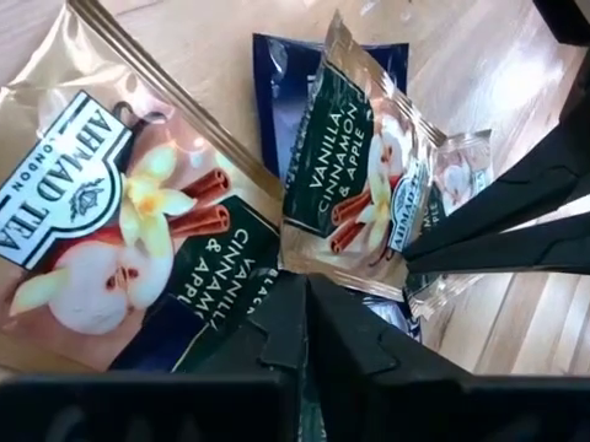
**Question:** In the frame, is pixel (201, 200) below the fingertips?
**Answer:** no

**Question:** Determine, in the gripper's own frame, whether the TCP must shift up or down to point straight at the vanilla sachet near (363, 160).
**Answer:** up

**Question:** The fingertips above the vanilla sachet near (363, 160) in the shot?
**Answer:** no

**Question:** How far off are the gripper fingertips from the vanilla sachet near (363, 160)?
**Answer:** approx 40 mm

